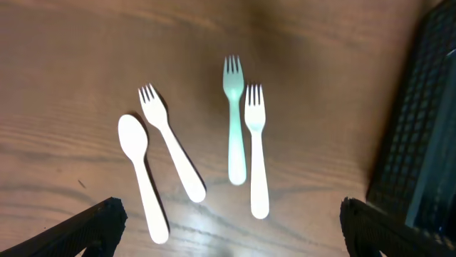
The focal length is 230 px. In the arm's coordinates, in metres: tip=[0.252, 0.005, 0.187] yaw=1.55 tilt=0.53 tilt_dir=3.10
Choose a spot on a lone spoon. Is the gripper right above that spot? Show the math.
Lone spoon: pixel (142, 178)
Going straight down, the gripper lands at: (226, 168)
Offset right in the picture ≈ -0.104 m
Offset up in the picture ≈ -0.013 m
Picture right, in the arm's axes = (cos(yaw), sin(yaw)) = (cos(1.55), sin(1.55)) = (0.021, 1.000)
Picture up, in the arm's axes = (-sin(yaw), cos(yaw)) = (-1.000, 0.021)
Move = offset right × picture right + offset up × picture up = -0.104 × (0.021, 1.000) + (-0.013) × (-1.000, 0.021) = (0.011, -0.104) m
Target = tip + move = (0.252, 0.005) + (0.011, -0.104) = (0.263, -0.099) m
Distance to move = √(0.011² + (-0.104)²) = 0.105 m
Lined up (within 0.02 m)? 0.105 ≥ 0.02, so no
